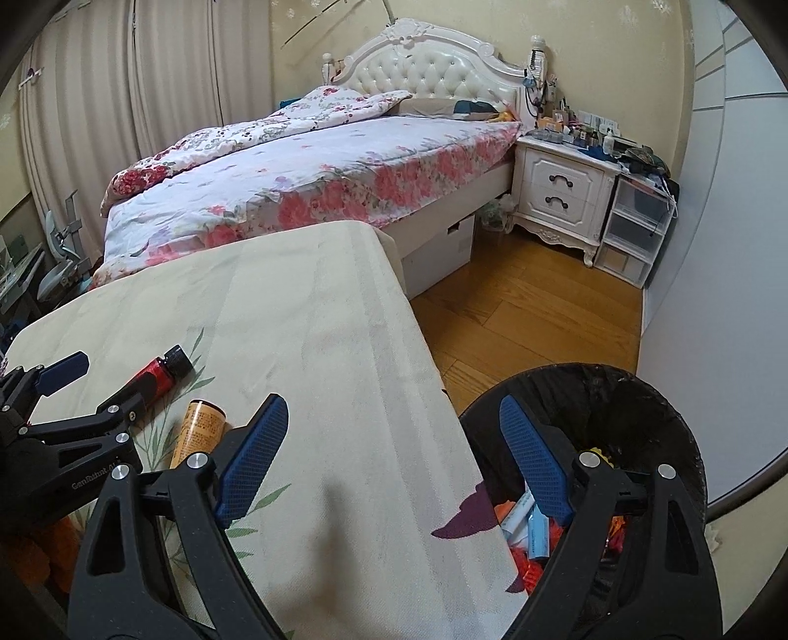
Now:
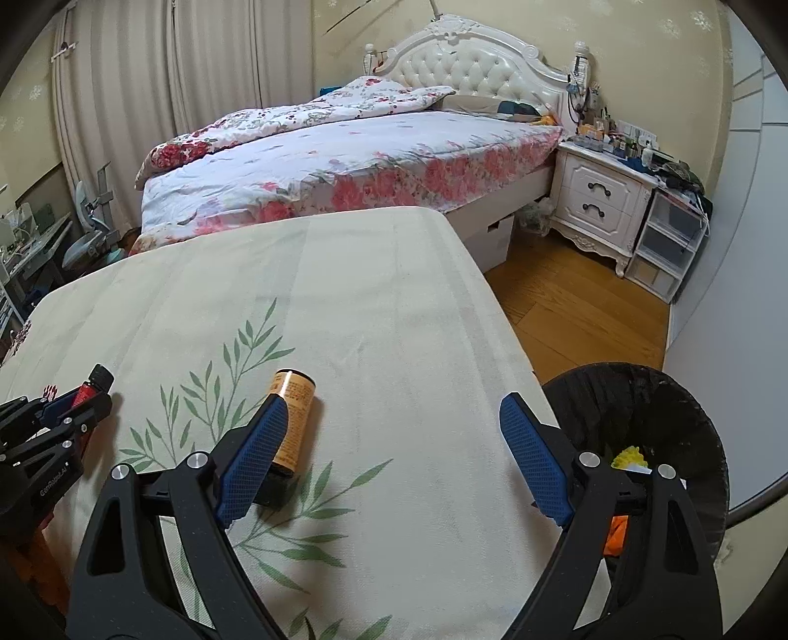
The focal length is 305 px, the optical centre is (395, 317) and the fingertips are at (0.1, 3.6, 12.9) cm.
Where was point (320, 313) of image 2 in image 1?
[239, 340]
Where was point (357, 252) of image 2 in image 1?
[281, 275]
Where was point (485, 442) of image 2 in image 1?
[383, 465]
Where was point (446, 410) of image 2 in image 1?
[345, 433]
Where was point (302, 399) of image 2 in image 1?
[209, 427]
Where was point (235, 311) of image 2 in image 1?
[171, 341]
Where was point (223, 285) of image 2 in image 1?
[165, 315]
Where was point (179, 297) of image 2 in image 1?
[127, 329]
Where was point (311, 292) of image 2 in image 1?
[235, 318]
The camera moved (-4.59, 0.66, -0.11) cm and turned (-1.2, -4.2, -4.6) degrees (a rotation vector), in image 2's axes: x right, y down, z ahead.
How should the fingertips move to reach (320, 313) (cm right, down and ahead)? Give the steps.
In image 1: (239, 340)
Lens distortion: too large to triangulate
Depth ≈ 20.9 cm
Right of the camera ≈ -5.3 cm
Down from the camera ≈ -0.3 cm
Offset = (right, down, depth) - fingertips = (-5.3, -0.3, 20.9) - (0.1, 3.6, 12.9) = (-5.4, -3.9, 8.0) cm
Between the fingers? no
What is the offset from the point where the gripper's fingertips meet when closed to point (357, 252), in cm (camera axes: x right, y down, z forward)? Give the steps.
In image 1: (281, 275)
Lens distortion: too large to triangulate
Depth ≈ 26.2 cm
Right of the camera = (x - centre x) · depth / focal length = (357 - 395) · 26.2 / 305 = -3.3 cm
Down from the camera = (y - centre y) · depth / focal length = (252 - 317) · 26.2 / 305 = -5.6 cm
Offset = (right, down, depth) - fingertips = (-3.3, -5.6, 26.2) - (0.1, 3.6, 12.9) = (-3.4, -9.2, 13.3) cm
Between the fingers? no
